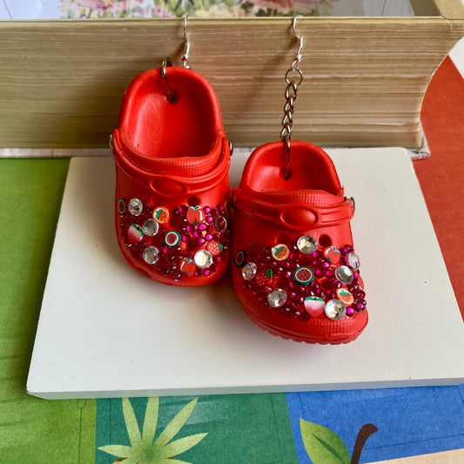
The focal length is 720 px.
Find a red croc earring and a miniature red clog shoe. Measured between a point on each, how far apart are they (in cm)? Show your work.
Red croc earring: at (297, 240), depth ≈ 21.3 cm
Miniature red clog shoe: at (171, 178), depth ≈ 21.5 cm
Difference across the image ≈ 4.1 cm
Depth difference = 21.5 - 21.3 = 0.2 cm
Straight-line distance = √(difference across the image² + depth difference²) = √(4.1² + 0.2²) = 4.1 cm
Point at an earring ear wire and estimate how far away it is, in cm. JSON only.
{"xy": [185, 44], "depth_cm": 23.6}
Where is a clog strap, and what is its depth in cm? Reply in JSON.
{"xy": [293, 211], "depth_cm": 21.1}
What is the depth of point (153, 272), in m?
0.222
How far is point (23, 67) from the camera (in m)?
0.247
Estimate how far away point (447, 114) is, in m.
0.304
